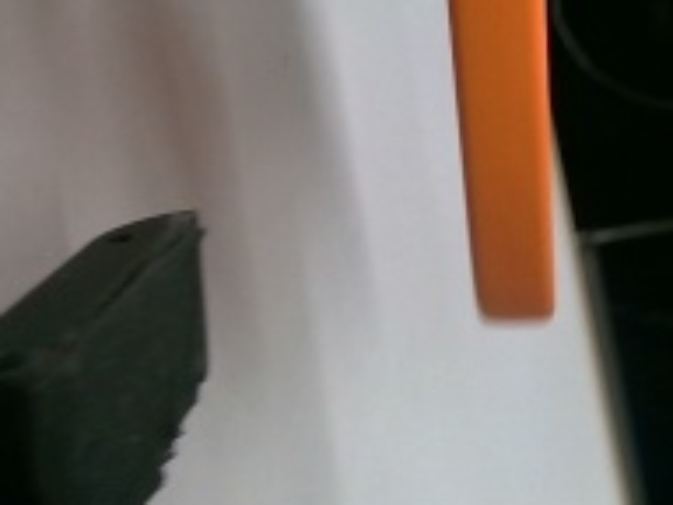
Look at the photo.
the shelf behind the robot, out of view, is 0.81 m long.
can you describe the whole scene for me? a smooth orange bar comes down from the top right over a plain white surface with soft shadows on it. a dark, rough-edged piece that looks like a gripper finger pokes in from the lower left. past the white surface on the right there's a black area with a couple of thin, lighter lines.
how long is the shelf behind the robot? 0.81 m
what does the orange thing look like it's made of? probably plastic
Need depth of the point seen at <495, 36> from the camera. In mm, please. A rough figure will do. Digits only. 88
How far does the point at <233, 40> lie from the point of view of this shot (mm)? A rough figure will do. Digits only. 191
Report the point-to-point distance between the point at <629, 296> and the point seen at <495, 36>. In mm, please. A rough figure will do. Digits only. 1772
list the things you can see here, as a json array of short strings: ["orange bar with rounded corners", "dark jagged-edged gripper finger", "white surface", "black area at the right edge"]
